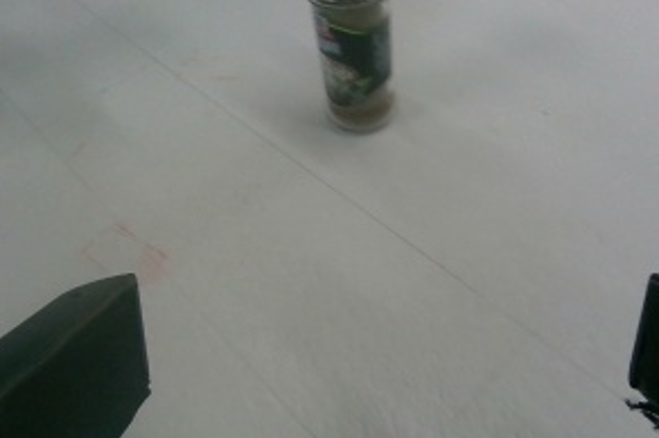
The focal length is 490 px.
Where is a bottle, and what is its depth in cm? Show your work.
Location: (362, 53)
Opposite edges: (322, 61), (389, 58)
Span in pixels = sqrt((389 - 322)^2 + (61 - 58)^2) = 67 px
Physical span: about 3.4 cm
Distance = focal length * physical span / span in pixels = 490 * 3.4 / 67 = 24.9 cm
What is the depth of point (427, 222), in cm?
24.0
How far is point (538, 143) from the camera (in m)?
0.261
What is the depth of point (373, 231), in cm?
24.1
